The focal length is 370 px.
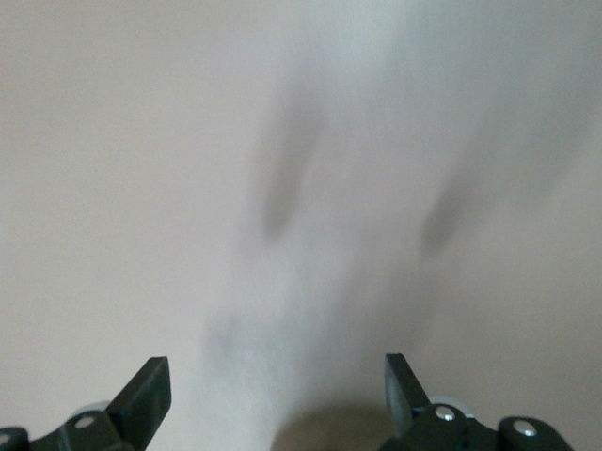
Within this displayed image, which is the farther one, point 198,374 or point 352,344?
point 198,374

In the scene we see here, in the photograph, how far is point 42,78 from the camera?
0.708 ft

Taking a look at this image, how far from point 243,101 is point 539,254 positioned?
0.589 ft

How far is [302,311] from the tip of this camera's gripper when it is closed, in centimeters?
6.1

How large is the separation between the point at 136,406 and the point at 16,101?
209 mm

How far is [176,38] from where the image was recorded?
0.648 feet

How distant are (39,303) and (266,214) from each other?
0.596ft

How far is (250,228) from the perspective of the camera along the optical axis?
8.51 inches

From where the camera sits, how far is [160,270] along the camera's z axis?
0.232m

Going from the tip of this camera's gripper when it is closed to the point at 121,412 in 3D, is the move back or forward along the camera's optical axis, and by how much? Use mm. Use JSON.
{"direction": "back", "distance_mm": 51}

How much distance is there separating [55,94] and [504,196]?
263mm

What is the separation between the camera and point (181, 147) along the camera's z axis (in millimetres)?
212

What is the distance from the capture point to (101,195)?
0.228 metres

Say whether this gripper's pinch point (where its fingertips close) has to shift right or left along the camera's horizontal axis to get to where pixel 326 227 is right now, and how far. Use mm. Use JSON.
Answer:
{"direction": "right", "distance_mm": 24}

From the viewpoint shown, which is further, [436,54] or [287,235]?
[287,235]

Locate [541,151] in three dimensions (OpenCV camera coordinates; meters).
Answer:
(0.119, -0.038, 0.180)

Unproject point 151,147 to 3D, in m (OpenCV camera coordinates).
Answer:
(-0.090, -0.047, 0.215)

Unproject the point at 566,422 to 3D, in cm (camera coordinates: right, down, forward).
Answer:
(15.3, 11.4, 21.0)

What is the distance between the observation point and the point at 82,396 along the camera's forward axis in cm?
26.8

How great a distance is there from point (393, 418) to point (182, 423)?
18.7cm

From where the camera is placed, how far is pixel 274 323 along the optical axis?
22.8 centimetres

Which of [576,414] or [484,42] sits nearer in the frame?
[484,42]

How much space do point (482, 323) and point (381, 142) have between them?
0.118 m

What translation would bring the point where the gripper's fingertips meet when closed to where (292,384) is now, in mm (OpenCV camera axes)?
(3, 43, 72)

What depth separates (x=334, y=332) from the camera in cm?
22.3
